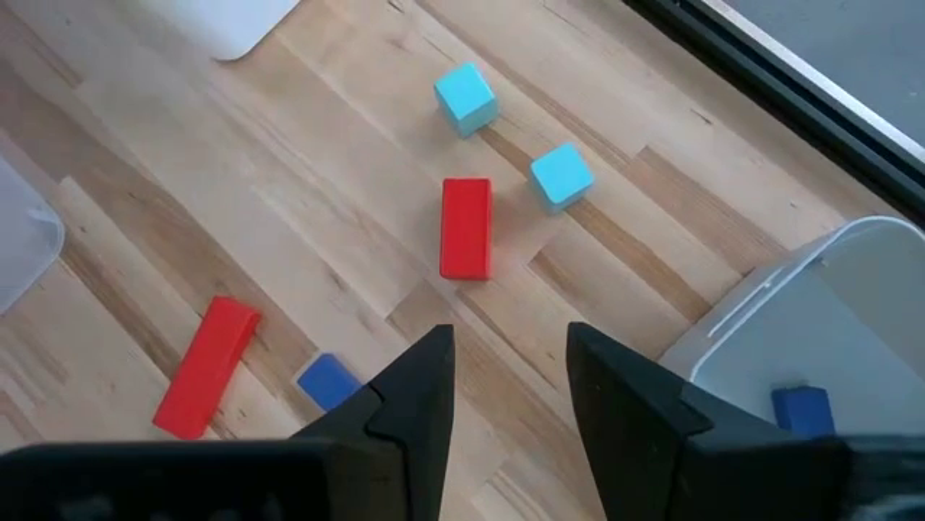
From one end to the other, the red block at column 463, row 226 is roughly six centimetres.
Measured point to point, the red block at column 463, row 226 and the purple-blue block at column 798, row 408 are twenty-three centimetres apart.
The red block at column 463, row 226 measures three centimetres across.
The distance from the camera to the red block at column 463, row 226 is twenty-nine centimetres.
